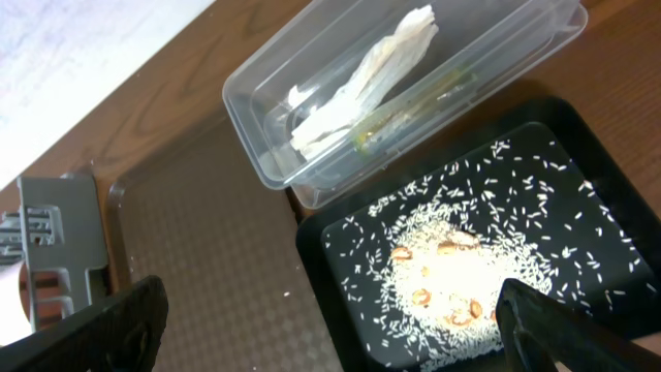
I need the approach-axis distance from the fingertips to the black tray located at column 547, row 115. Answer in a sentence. The approach-axis offset between the TCP and the black tray located at column 547, row 115 is 21.6 cm.
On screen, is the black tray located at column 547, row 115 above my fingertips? Yes.
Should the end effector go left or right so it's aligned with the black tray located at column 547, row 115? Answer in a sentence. The side of the gripper that the black tray located at column 547, row 115 is on is the right.
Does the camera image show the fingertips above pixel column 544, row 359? Yes.
